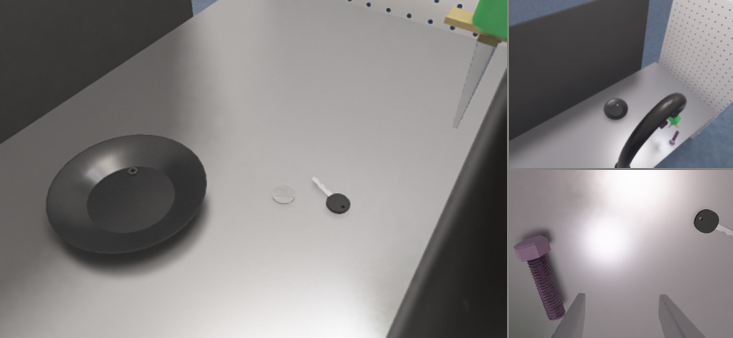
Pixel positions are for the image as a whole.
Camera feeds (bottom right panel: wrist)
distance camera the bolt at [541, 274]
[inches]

10.6 inches

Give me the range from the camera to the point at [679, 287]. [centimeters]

31.5 centimeters

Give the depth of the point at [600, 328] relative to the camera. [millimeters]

324 millimeters

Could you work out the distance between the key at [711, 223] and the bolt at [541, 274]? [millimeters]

186 millimeters

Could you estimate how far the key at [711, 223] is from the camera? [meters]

0.289 meters

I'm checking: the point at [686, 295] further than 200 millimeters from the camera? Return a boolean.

True

